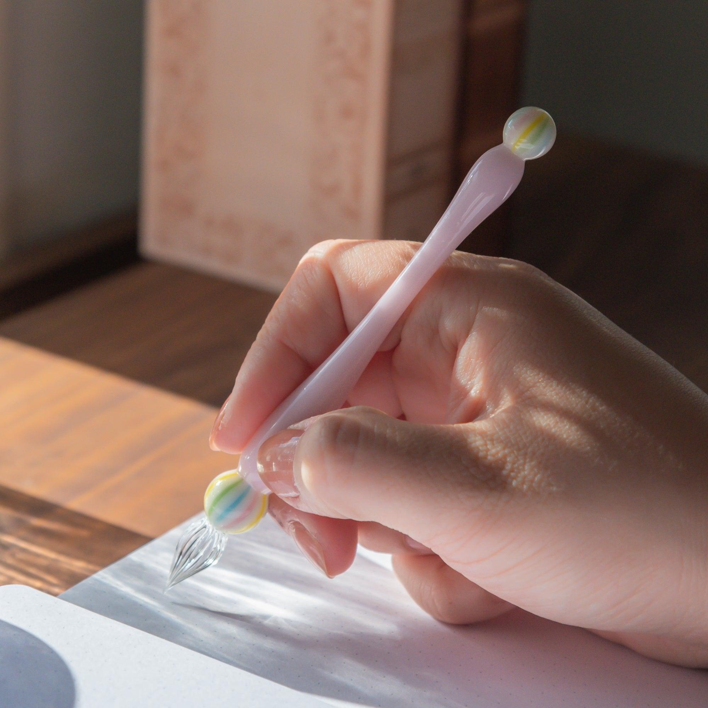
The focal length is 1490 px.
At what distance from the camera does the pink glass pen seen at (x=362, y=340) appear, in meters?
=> approximately 0.317 m
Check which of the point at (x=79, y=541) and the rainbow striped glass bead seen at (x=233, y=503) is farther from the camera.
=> the point at (x=79, y=541)
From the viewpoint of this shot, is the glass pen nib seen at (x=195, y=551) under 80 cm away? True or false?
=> true
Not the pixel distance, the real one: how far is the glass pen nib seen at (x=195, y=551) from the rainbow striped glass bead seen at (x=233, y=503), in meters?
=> approximately 0.020 m
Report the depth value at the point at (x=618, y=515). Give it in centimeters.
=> approximately 28.5 cm
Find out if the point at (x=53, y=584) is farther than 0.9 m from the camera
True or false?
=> false
